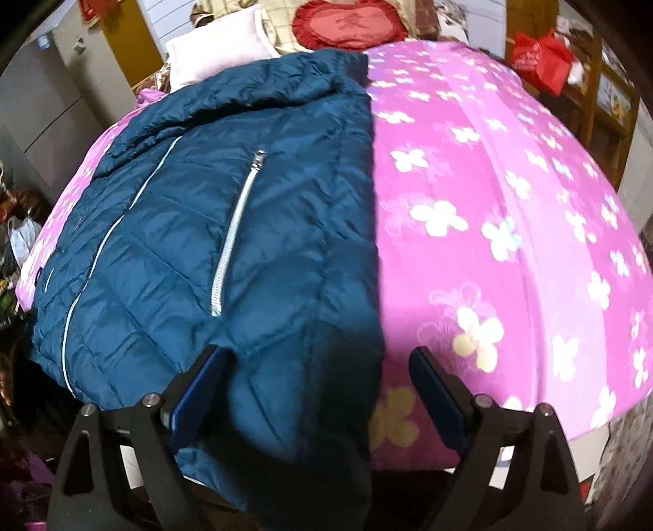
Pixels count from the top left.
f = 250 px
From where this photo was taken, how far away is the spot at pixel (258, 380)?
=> 109 millimetres
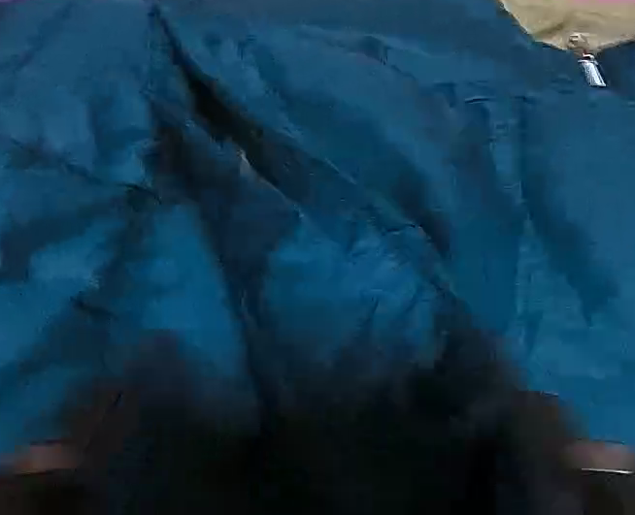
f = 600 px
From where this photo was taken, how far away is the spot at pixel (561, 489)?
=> 72 millimetres
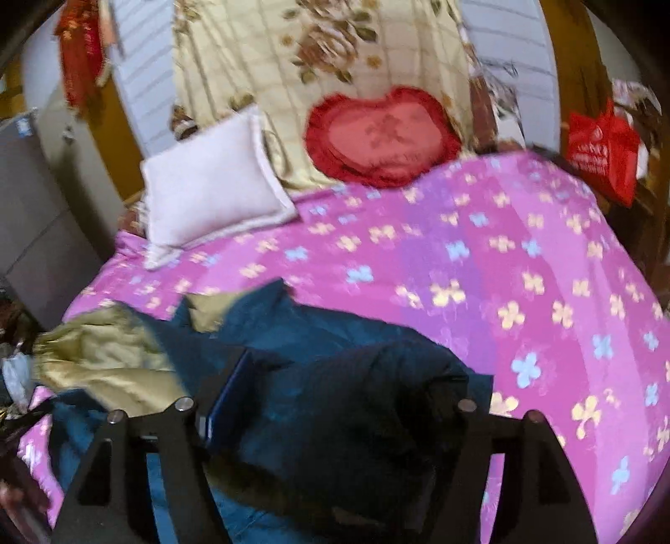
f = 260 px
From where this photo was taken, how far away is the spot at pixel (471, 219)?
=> 392 millimetres
